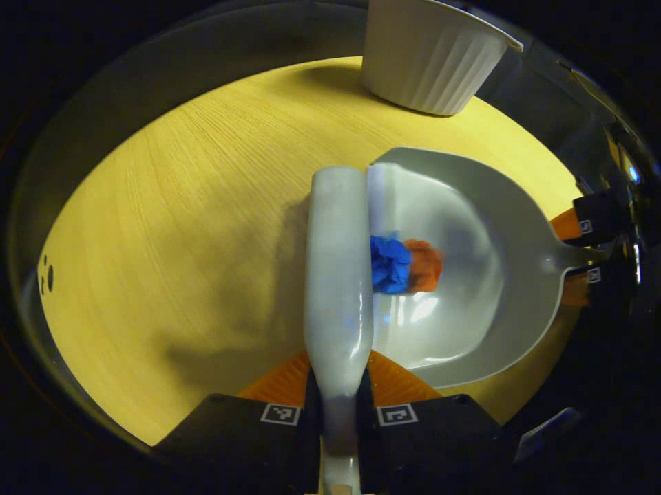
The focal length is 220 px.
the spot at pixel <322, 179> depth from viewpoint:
0.139 meters
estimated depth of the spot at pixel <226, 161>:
0.201 meters
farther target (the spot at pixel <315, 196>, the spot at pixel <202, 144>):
The spot at pixel <202, 144>
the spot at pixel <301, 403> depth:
0.076 meters
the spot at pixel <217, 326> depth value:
0.155 meters
